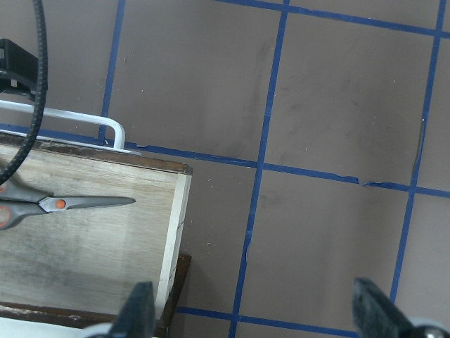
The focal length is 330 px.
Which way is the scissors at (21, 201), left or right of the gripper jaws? left
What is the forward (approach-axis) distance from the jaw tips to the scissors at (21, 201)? around 205 millimeters
